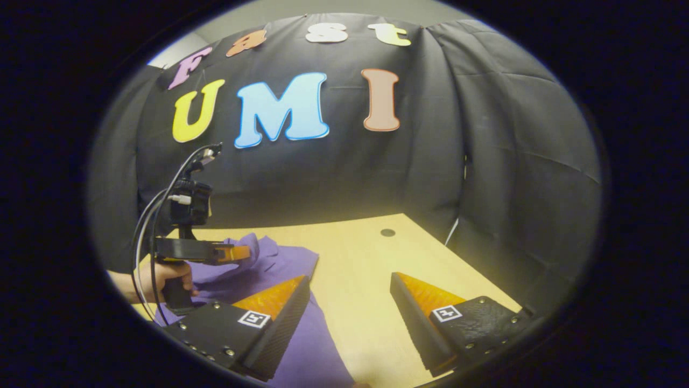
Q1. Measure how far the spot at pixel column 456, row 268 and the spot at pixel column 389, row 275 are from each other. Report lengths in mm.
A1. About 181mm

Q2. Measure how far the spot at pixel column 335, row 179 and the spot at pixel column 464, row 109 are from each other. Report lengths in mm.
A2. About 694mm

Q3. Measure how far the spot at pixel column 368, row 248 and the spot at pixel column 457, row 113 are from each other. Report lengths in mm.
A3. About 736mm

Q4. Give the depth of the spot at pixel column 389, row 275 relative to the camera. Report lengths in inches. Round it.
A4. About 14in

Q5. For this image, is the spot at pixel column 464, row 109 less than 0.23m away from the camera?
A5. No

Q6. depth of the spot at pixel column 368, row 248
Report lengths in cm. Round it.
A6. About 47cm

